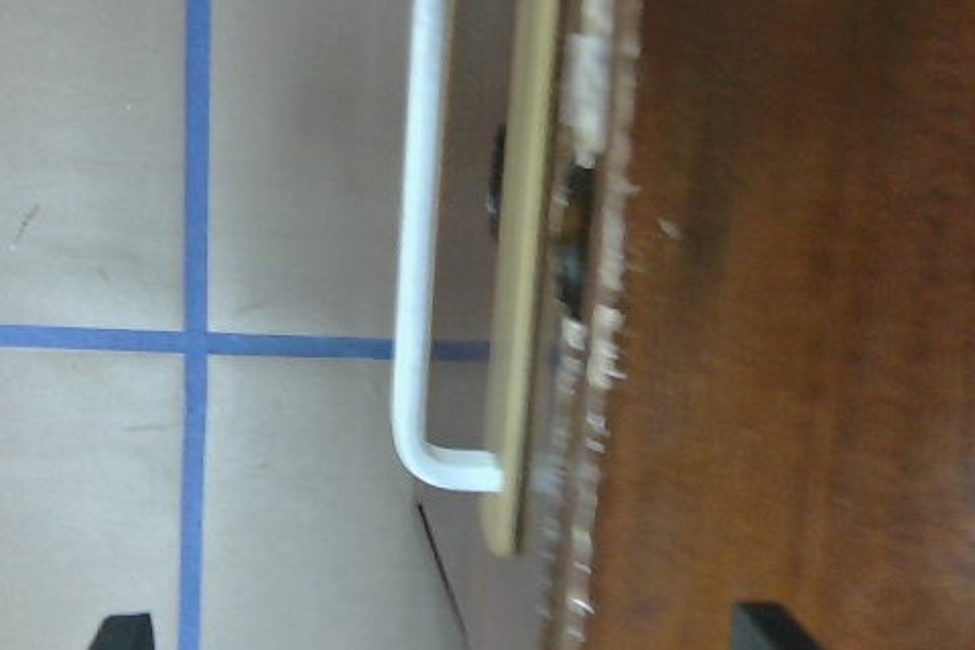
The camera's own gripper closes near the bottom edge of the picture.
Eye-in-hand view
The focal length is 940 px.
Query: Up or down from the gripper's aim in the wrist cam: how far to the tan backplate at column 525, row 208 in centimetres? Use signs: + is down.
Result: -7
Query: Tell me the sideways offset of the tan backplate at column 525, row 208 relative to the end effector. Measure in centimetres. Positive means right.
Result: 3
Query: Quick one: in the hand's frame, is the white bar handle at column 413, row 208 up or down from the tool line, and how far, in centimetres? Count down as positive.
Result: -7
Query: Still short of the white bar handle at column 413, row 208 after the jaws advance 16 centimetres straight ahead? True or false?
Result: false
